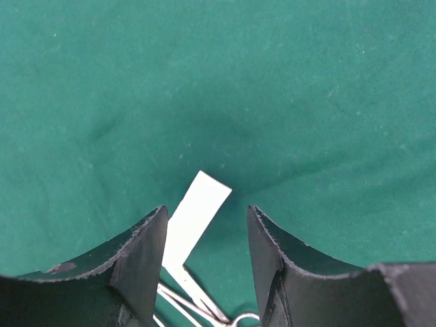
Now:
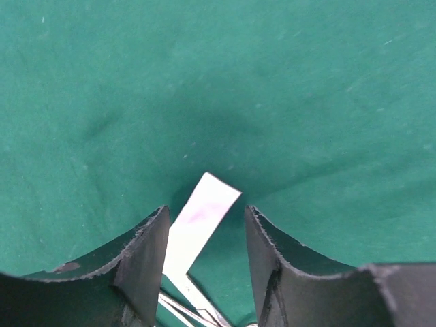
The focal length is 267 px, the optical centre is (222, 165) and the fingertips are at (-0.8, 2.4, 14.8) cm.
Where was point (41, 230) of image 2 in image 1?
[51, 224]
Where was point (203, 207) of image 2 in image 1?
[198, 203]
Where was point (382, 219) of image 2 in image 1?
[363, 214]
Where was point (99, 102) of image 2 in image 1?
[104, 107]
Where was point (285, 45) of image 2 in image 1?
[270, 56]
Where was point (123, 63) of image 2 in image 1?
[125, 72]
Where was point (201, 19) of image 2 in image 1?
[195, 33]
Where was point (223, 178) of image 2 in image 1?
[216, 176]
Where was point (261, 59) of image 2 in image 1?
[249, 68]
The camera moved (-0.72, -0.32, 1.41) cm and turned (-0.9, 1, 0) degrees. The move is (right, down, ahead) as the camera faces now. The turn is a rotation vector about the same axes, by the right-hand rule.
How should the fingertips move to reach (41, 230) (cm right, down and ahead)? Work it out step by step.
In image 1: (51, 224)
Lens distortion: small
With the camera's turn undone = (51, 224) rotated by (0.9, -1, 0) degrees = (45, 220)
Disparity in y = 220 − 230 = -10 px
Pixels from centre = 220 − 165 = 55 px
Depth = (focal length × move down − pixels from centre × move ahead) ÷ disparity = (267 × (-0.32) − 55 × 1.41) ÷ (-10) = (-85.44 − 77.55) ÷ (-10) = -162.99 ÷ (-10) = 16.3 cm
Right of the camera ≈ -11.2 cm
Down from the camera ≈ 4.0 cm
From the fingertips = (right, down, depth) − fingertips = (-11.2, 4.0, 16.3) − (-0.8, 2.4, 14.8) = (-10.4, 1.6, 1.5) cm
Between the fingers? no
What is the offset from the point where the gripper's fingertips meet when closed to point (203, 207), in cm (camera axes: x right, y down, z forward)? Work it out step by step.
In image 1: (198, 203)
Lens distortion: small
With the camera's turn undone = (198, 203) rotated by (0.9, -1, 0) degrees = (193, 199)
Disparity in x = 193 − 203 = -10 px
Pixels from centre = 193 − 222 = -29 px
Depth = (focal length × move right − pixels from centre × move ahead) ÷ disparity = (267 × (-0.72) − (-29) × 1.41) ÷ (-10) = (-192.24 − (-40.89)) ÷ (-10) = -151.35 ÷ (-10) = 15.1 cm
Right of the camera = (x − centre x) × depth ÷ focal length = (203 − 222) × 15.1 ÷ 267 = -1.1 cm
Down from the camera = (y − centre y) × depth ÷ focal length = (207 − 165) × 15.1 ÷ 267 = 2.4 cm
From the fingertips = (right, down, depth) − fingertips = (-1.1, 2.4, 15.1) − (-0.8, 2.4, 14.8) = (-0.3, 0.0, 0.3) cm
Between the fingers? yes
